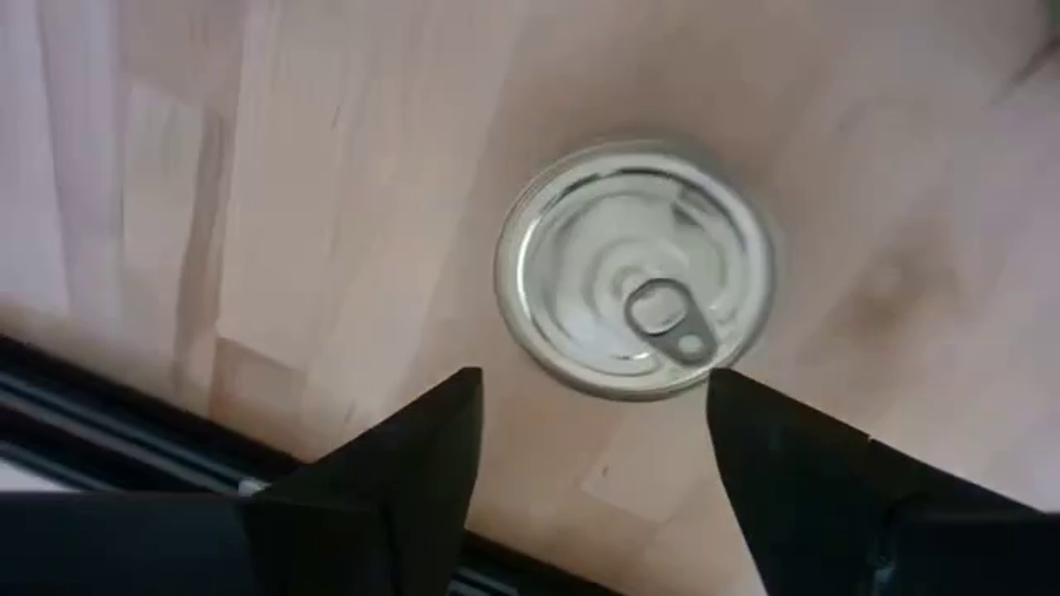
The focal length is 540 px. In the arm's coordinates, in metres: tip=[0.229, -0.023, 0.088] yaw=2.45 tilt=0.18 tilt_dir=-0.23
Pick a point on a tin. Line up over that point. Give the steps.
Tin: pixel (640, 267)
Going straight down, the gripper lands at: (599, 283)
Gap right in the image: about 0.012 m
Gap up in the image: about 0.006 m
Image right, in the arm's axes = (cos(yaw), sin(yaw)) = (cos(2.45), sin(2.45)) = (-0.770, 0.638)
Image up, in the arm's axes = (-sin(yaw), cos(yaw)) = (-0.638, -0.770)
Move = gap right * image right + gap up * image up = 0.012 * (-0.770, 0.638) + 0.006 * (-0.638, -0.770) = (-0.013, 0.003) m
Goal = tip + move = (0.229, -0.023) + (-0.013, 0.003) = (0.216, -0.020) m
Distance to move = sqrt((-0.013)^2 + 0.003^2) = 0.013 m
Lined up before the move (within 0.02 m)? 0.013 < 0.02, so yes
